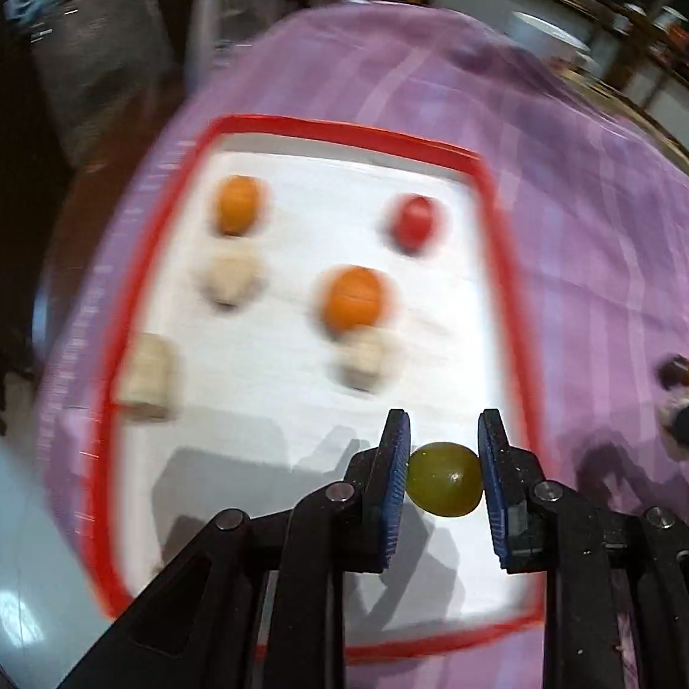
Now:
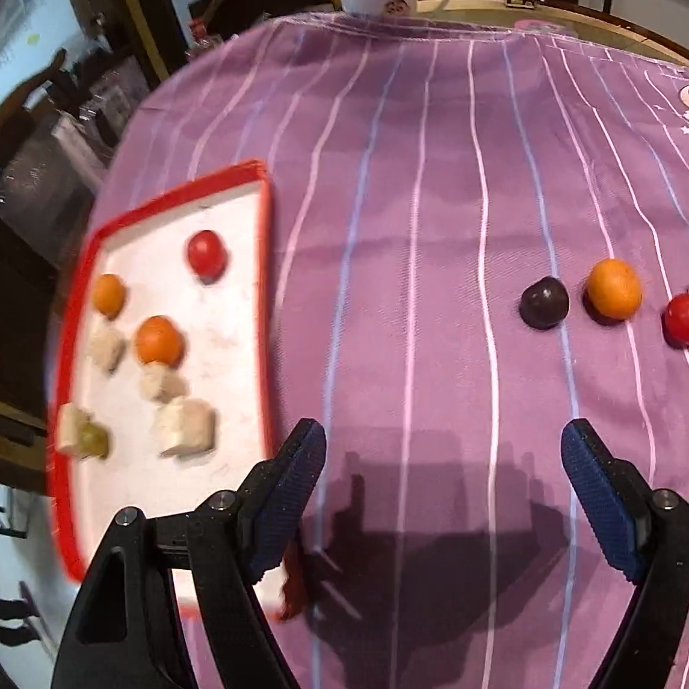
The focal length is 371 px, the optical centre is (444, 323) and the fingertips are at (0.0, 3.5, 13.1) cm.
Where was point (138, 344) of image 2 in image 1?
[337, 293]
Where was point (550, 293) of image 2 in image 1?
[678, 364]
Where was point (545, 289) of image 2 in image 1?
[675, 360]
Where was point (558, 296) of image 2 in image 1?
[684, 369]
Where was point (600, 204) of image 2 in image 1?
[688, 308]
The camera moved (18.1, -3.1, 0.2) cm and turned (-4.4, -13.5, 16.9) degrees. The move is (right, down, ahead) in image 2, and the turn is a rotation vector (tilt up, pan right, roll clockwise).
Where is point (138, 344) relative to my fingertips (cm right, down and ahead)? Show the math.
Same point in image 1: (337, 293)
Lens distortion: too large to triangulate
Estimated depth ≈ 17.7 cm
Right of the camera ≈ -19.7 cm
Down from the camera ≈ 1.3 cm
From the fingertips = (right, down, depth) - fingertips = (-19.7, 1.3, 17.7) - (0.0, 3.5, 13.1) = (-19.7, -2.2, 4.6) cm
Would closing now pinch that exact spot? no
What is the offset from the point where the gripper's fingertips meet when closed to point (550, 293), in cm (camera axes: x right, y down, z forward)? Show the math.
Same point in image 1: (678, 364)
Lens distortion: too large to triangulate
Estimated depth ≈ 19.5 cm
Right of the camera = (x - centre x) * depth / focal length = (550 - 444) * 19.5 / 371 = 5.6 cm
Down from the camera = (y - centre y) * depth / focal length = (293 - 323) * 19.5 / 371 = -1.6 cm
From the fingertips = (right, down, depth) - fingertips = (5.6, -1.6, 19.5) - (0.0, 3.5, 13.1) = (5.6, -5.1, 6.4) cm
Would closing now pinch that exact spot? no
